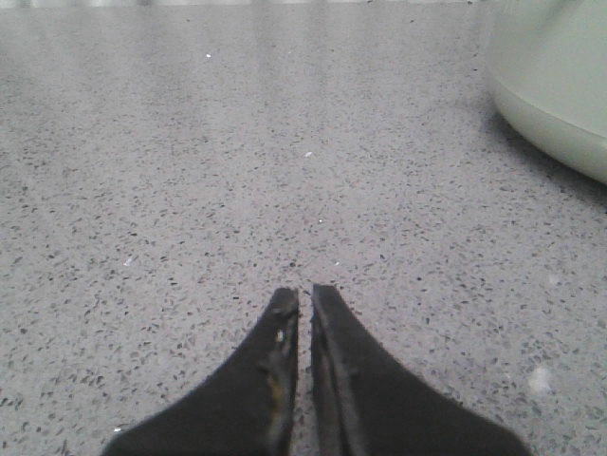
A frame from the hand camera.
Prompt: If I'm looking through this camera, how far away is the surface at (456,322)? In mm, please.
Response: 159 mm.

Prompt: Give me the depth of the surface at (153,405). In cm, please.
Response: 13.7 cm.

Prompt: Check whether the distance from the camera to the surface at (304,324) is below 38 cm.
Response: Yes.

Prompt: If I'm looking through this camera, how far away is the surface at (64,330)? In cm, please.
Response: 15.9 cm.

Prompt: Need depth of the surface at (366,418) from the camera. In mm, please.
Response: 62 mm.

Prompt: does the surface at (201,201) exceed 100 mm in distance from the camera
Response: Yes.

